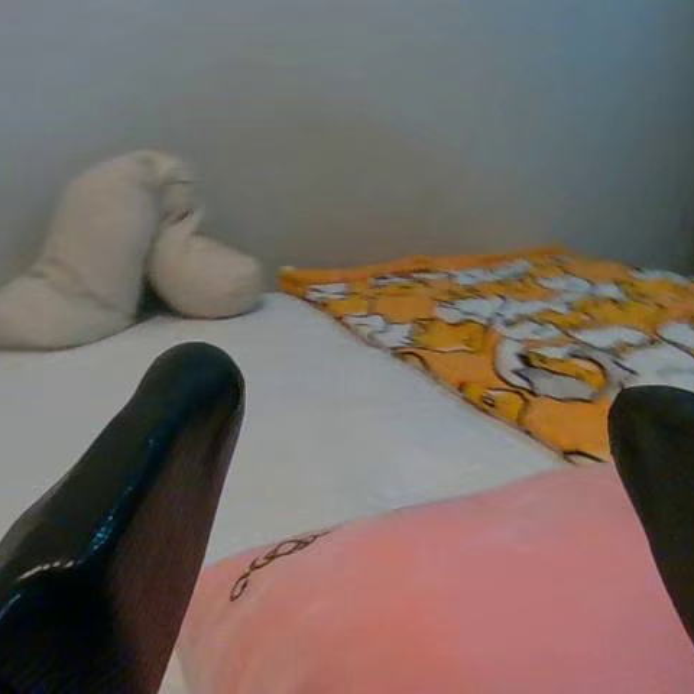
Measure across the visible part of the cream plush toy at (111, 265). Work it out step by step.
Physical size ≈ 27.1 cm
Endpoints: (93, 167), (124, 328)
Size in pixels = √((124 − 93)² + (328 − 167)²) = 164 px
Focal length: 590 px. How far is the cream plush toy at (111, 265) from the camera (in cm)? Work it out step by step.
Distance from the camera = focal length × physical size / size in pixels = 590 × 27.1 / 164 = 97.5 cm
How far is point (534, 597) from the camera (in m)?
0.211
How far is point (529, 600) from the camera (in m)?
0.210
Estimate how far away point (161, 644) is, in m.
0.074
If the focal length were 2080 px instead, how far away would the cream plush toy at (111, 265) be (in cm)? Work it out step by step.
Distance from the camera = focal length × physical size / size in pixels = 2080 × 27.1 / 164 = 343.7 cm
